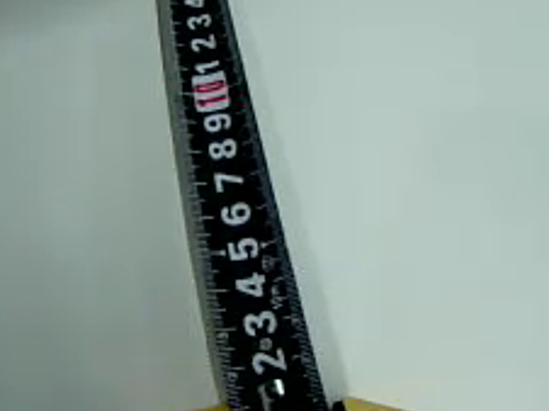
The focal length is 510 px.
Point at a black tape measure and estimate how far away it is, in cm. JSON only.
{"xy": [261, 341], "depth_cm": 11.6}
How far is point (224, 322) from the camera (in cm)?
11.8
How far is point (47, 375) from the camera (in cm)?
12.9
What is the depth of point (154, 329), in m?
0.14
